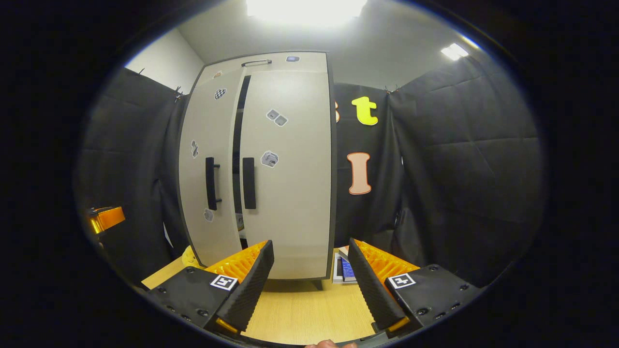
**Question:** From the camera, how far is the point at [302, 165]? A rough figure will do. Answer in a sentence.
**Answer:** The depth is 15 in.

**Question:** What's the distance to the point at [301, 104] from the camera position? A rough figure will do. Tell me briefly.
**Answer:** Roughly 15 in.

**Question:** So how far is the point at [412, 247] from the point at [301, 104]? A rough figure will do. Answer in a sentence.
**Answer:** They're about 44 in apart.

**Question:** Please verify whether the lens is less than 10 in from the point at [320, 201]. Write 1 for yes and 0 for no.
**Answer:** 0

